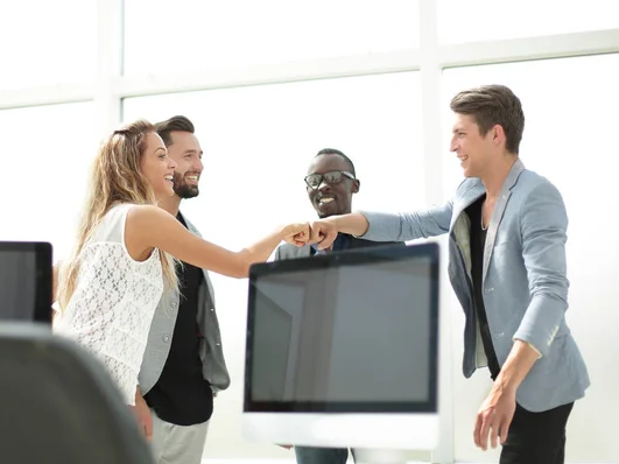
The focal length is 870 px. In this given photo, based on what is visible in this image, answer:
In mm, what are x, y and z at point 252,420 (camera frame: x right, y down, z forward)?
(-113, 374, 1723)

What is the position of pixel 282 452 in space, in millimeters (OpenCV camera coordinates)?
(-140, 1157, 4549)

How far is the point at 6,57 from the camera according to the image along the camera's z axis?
17.7 feet

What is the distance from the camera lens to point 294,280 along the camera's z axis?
1718 mm

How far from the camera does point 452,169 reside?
4470 mm

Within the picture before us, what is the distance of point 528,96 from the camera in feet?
14.5

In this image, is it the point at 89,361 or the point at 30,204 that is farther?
the point at 30,204

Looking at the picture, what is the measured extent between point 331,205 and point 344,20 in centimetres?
158

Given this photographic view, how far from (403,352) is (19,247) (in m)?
0.91

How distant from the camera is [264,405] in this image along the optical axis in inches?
67.3

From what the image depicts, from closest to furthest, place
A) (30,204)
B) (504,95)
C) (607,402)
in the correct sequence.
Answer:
(504,95), (607,402), (30,204)

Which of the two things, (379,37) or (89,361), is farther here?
(379,37)

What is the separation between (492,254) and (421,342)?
3.06 feet

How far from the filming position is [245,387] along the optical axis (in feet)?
5.82

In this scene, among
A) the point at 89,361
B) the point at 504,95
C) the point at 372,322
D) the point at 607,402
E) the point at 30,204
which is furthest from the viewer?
the point at 30,204

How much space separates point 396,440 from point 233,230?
3426 mm

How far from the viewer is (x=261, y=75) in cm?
480

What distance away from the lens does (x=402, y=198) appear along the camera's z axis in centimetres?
450

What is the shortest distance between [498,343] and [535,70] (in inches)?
97.8

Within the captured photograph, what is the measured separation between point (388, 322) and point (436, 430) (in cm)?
20

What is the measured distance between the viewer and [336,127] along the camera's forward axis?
4675mm

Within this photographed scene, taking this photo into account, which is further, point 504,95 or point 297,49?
point 297,49

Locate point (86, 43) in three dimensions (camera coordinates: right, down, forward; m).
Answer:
(-1.35, -1.14, 5.26)
